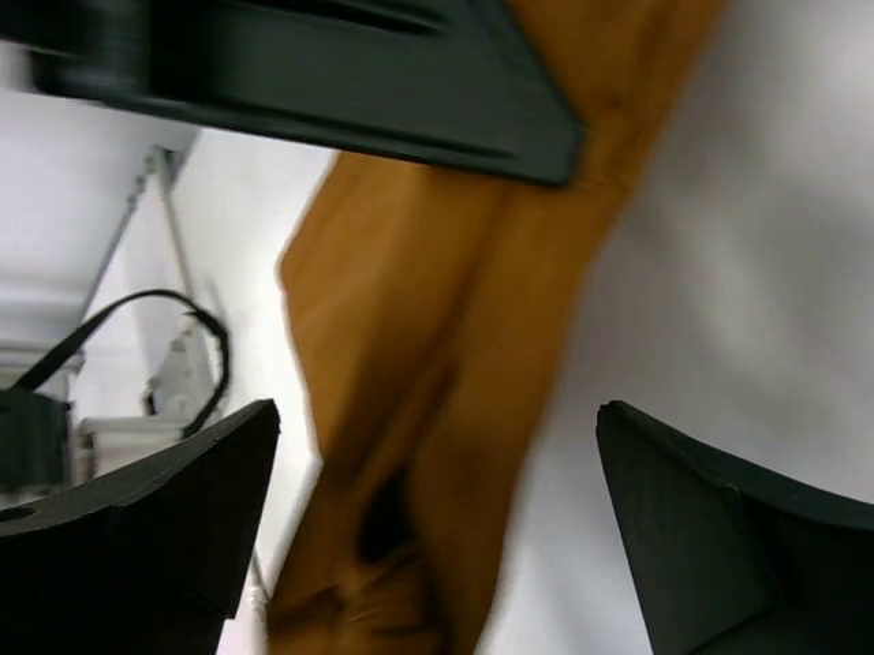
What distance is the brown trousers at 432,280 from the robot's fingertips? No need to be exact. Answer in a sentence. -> The brown trousers at 432,280 is located 0.05 metres from the end effector's fingertips.
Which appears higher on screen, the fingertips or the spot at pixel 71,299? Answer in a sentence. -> In the frame, the spot at pixel 71,299 appears higher than the fingertips.
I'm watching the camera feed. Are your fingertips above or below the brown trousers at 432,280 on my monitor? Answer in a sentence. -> The fingertips appear below the brown trousers at 432,280 in the photo.
